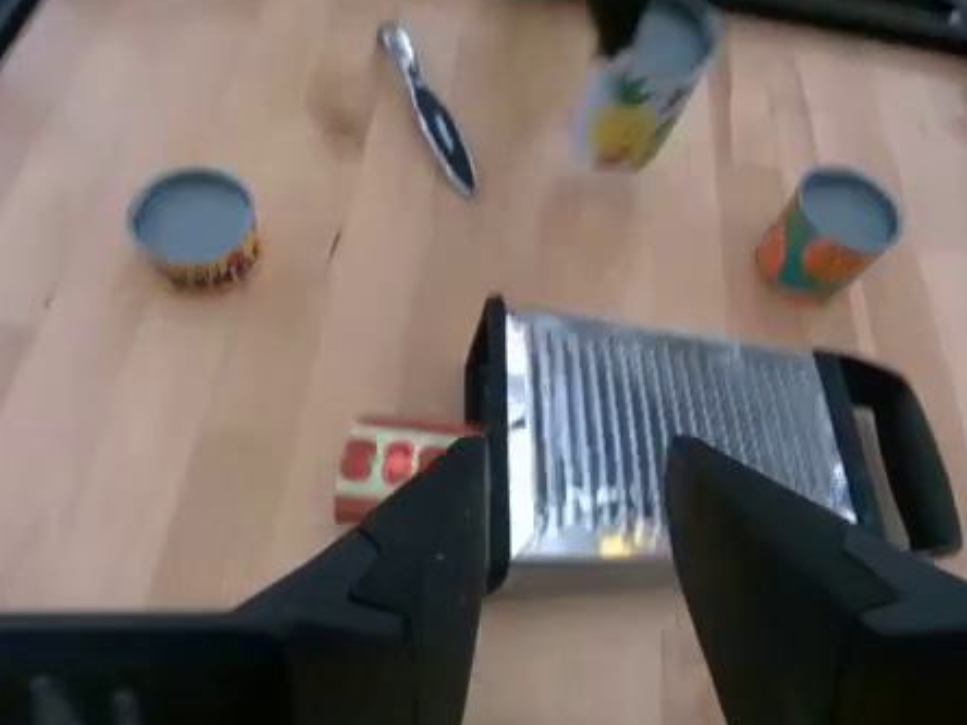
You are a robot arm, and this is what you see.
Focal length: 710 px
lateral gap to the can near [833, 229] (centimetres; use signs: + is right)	17.0
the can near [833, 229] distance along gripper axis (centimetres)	30.6
